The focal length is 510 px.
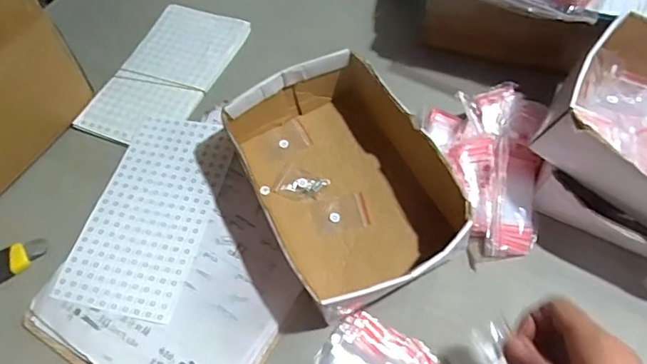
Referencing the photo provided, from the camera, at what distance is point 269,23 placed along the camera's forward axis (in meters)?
0.68

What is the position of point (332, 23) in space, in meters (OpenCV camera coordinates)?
(0.012, -0.212, 0.682)

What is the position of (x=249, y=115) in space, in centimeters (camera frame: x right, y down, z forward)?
(-8.0, -7.2, 55.2)

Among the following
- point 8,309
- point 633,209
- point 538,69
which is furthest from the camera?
point 538,69

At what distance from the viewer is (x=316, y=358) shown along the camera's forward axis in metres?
0.45

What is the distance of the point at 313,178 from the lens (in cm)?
53.8

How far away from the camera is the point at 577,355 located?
0.32 m

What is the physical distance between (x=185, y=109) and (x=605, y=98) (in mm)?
455

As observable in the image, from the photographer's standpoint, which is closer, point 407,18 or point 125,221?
point 125,221

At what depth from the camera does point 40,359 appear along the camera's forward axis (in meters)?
0.48

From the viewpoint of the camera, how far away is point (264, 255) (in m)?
0.50

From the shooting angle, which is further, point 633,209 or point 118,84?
point 118,84

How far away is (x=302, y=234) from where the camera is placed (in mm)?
509

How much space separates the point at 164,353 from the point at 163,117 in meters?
0.27

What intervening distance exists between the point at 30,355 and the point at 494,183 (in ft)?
1.55

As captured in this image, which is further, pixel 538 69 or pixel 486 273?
pixel 538 69

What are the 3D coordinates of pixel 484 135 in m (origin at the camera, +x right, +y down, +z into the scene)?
(0.170, -0.049, 0.537)

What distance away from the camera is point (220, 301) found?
47.9 centimetres

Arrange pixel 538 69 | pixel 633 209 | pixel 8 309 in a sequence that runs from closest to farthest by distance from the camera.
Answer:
1. pixel 633 209
2. pixel 8 309
3. pixel 538 69

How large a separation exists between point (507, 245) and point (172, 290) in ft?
1.06

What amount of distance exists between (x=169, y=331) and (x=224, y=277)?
0.07 metres

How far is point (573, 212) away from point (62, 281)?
0.49 metres

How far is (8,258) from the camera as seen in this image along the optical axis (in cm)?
50.4
